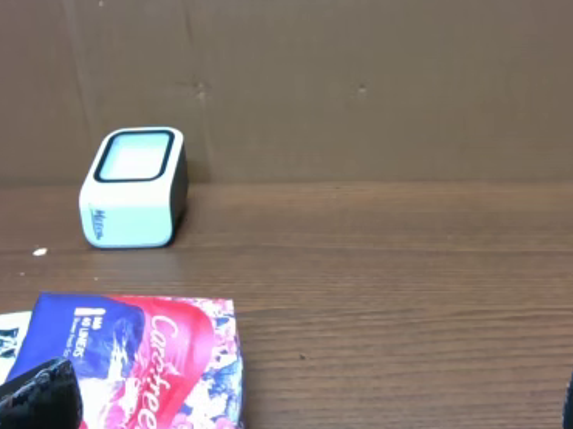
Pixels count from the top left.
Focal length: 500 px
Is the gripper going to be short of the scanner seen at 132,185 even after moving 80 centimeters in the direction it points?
No.

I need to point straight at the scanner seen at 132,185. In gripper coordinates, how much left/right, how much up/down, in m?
Left: 0.19 meters, then down: 0.12 meters.

